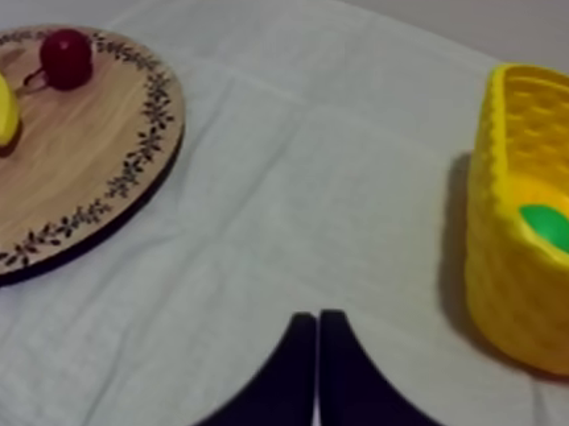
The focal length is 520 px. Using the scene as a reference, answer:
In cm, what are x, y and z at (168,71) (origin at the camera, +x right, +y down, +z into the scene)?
(-9.9, -11.8, 41.5)

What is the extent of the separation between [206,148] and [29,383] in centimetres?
21.0

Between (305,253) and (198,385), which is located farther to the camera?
(305,253)

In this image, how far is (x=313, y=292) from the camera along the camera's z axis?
305 mm

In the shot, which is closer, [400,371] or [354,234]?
[400,371]

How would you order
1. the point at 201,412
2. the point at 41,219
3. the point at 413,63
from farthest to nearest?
the point at 413,63 → the point at 41,219 → the point at 201,412

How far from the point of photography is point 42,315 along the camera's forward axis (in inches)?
10.42

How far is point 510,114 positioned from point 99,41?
1.208 feet

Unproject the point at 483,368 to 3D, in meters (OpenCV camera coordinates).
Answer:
(0.118, 0.095, 0.282)

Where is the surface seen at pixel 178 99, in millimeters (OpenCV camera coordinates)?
(-84, -88, 391)

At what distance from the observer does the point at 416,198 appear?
0.373 m

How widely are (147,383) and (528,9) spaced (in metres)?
0.545

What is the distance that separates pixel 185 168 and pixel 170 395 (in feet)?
0.549

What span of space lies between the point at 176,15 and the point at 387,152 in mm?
278

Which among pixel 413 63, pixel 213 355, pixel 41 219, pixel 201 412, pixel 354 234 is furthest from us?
pixel 413 63

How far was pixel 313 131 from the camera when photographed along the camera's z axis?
16.04 inches

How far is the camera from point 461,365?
282 millimetres

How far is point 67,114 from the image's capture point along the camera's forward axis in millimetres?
379

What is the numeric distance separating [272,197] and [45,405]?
201 millimetres

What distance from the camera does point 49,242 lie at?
285 mm

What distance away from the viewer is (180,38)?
0.477m

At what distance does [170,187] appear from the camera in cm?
34.4
